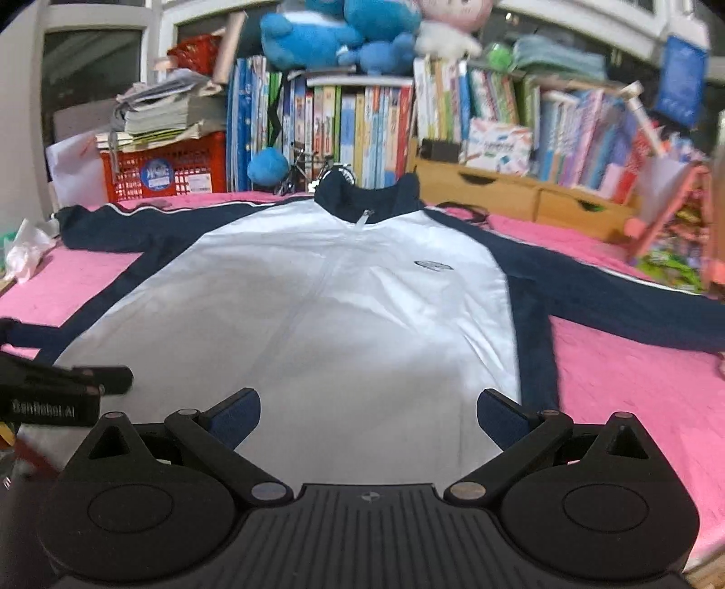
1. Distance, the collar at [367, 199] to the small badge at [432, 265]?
roughly 22.6 centimeters
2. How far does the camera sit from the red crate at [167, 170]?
roughly 58.3 centimeters
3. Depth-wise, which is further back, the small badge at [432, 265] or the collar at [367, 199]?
the collar
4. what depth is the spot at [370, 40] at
roughly 48.4 centimeters
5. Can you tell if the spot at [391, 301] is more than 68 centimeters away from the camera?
no
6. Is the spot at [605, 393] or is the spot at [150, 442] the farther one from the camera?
the spot at [605, 393]
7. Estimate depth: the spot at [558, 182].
roughly 54.4 centimeters
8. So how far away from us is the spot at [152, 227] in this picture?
roughly 43.9 centimeters
